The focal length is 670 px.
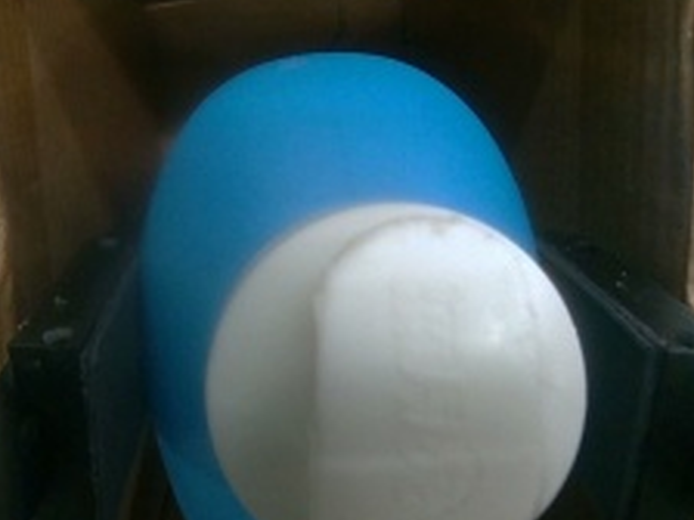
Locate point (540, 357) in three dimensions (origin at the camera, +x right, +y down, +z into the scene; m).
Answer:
(0.018, 0.009, 0.067)

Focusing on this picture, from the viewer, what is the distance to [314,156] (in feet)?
0.269

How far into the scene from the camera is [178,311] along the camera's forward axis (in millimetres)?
83

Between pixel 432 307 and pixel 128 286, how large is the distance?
0.040m

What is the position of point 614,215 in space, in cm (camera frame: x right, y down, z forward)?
(3.4, -0.6, 9.0)

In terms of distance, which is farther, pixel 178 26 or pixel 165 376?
pixel 178 26

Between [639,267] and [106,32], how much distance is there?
0.126 meters

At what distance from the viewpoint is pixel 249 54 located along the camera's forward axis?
8.98 inches

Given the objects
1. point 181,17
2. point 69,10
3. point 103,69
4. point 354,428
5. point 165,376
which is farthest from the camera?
point 181,17

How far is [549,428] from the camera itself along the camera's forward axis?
67mm

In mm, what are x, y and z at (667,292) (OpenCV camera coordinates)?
(37, 4, 83)

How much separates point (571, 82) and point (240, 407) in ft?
0.279

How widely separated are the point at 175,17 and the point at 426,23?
0.278ft

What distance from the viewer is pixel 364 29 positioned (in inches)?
9.04

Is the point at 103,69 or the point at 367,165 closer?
the point at 367,165

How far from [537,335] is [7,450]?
0.166ft

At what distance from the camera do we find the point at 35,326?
0.070 metres

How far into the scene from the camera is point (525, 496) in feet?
0.219

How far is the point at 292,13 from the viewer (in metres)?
0.226

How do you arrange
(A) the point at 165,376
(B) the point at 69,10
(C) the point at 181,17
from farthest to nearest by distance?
(C) the point at 181,17 → (B) the point at 69,10 → (A) the point at 165,376

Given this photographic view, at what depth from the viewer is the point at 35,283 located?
7.8cm

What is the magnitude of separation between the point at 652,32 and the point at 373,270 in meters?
0.058
